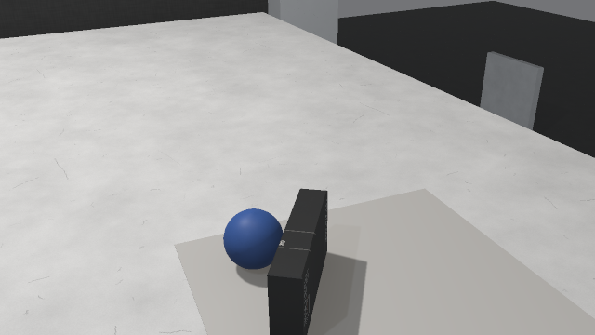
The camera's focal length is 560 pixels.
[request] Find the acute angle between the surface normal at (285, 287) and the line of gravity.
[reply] 90 deg
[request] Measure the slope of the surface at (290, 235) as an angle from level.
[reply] 0 deg
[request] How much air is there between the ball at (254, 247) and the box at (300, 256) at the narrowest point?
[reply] 0.8 cm
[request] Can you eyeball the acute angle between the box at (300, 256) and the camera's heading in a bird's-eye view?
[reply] 11 deg
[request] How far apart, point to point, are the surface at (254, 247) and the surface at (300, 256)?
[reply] 5.7 cm
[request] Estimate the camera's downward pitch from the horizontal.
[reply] 26 deg
